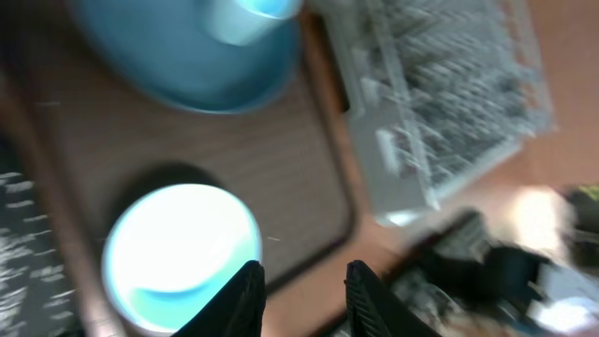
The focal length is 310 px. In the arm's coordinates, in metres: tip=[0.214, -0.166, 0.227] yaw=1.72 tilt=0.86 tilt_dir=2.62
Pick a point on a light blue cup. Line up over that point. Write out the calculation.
Light blue cup: at (183, 240)
Where the gripper would land: (153, 241)
Offset right in the image ≈ 0.026 m
Offset up in the image ≈ 0.001 m
Image right, in the arm's axes = (cos(yaw), sin(yaw)) = (cos(1.72), sin(1.72)) = (-0.149, 0.989)
Image up, in the arm's axes = (-sin(yaw), cos(yaw)) = (-0.989, -0.149)
Move = offset right · image right + offset up · image up = 0.026 · (-0.149, 0.989) + 0.001 · (-0.989, -0.149) = (-0.005, 0.026) m
Goal = tip + move = (0.214, -0.166) + (-0.005, 0.026) = (0.209, -0.140) m
Length of the move = √((-0.005)² + 0.026²) = 0.026 m
Lined up before the move (within 0.02 m)? 0.026 ≥ 0.02, so no
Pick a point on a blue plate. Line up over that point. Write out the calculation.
Blue plate: at (204, 75)
Where the gripper would land: (153, 241)
Offset right in the image ≈ 0.033 m
Offset up in the image ≈ 0.173 m
Image right, in the arm's axes = (cos(yaw), sin(yaw)) = (cos(1.72), sin(1.72)) = (-0.149, 0.989)
Image up, in the arm's axes = (-sin(yaw), cos(yaw)) = (-0.989, -0.149)
Move = offset right · image right + offset up · image up = 0.033 · (-0.149, 0.989) + 0.173 · (-0.989, -0.149) = (-0.176, 0.007) m
Goal = tip + move = (0.214, -0.166) + (-0.176, 0.007) = (0.038, -0.159) m
Length of the move = √((-0.176)² + 0.007²) = 0.176 m
Lined up before the move (within 0.02 m)? 0.176 ≥ 0.02, so no
